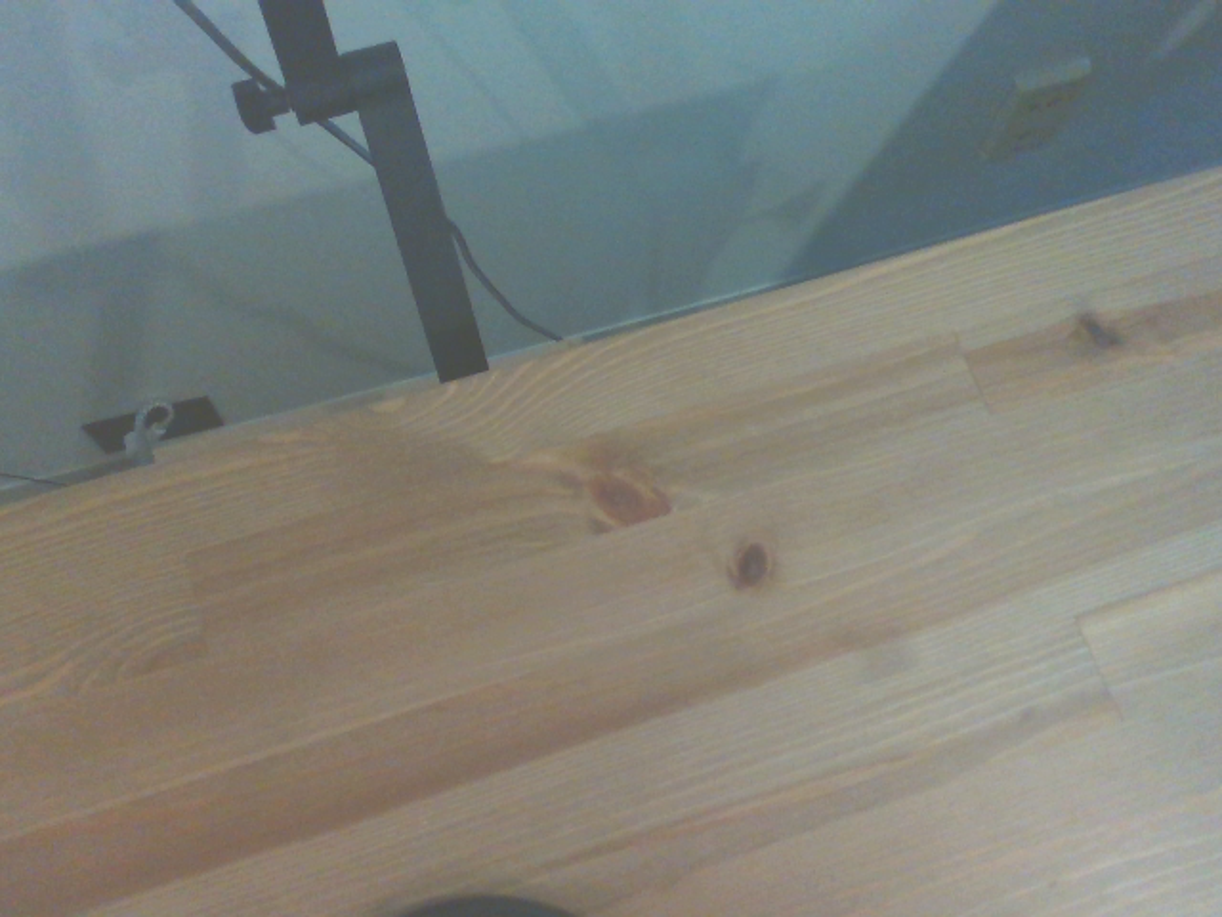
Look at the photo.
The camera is 47.4 centimetres above the table.
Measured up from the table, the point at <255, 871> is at 0.0 centimetres.
